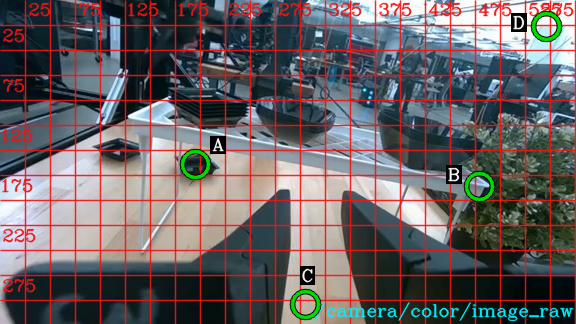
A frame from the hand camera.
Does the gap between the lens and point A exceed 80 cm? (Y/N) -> N
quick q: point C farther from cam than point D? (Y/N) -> N
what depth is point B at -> 27 cm
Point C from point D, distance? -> 510 cm
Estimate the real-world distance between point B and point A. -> 42 cm
